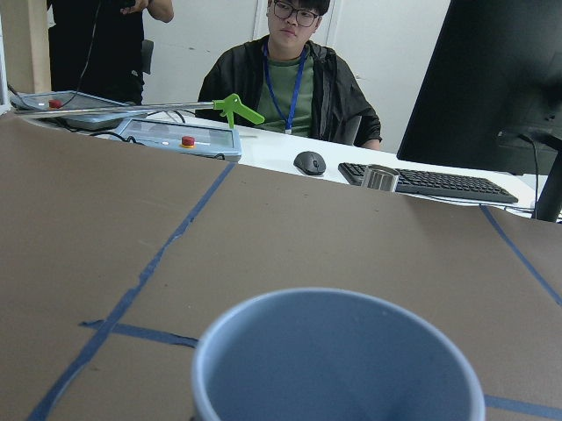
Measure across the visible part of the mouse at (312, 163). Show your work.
Actual size: about 7.9 cm
Edge pixels: (293, 163), (325, 163)
Apparent size = 325 - 293 = 32 px
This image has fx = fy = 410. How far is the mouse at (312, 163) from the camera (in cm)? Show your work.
Distance = focal length * actual size / apparent size = 410 * 7.9 / 32 = 101.2 cm
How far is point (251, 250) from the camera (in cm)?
41.2
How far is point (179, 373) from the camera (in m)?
0.26
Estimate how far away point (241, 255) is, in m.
0.40
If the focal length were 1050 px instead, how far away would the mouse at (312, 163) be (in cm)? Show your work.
Distance = focal length * actual size / apparent size = 1050 * 7.9 / 32 = 259.2 cm
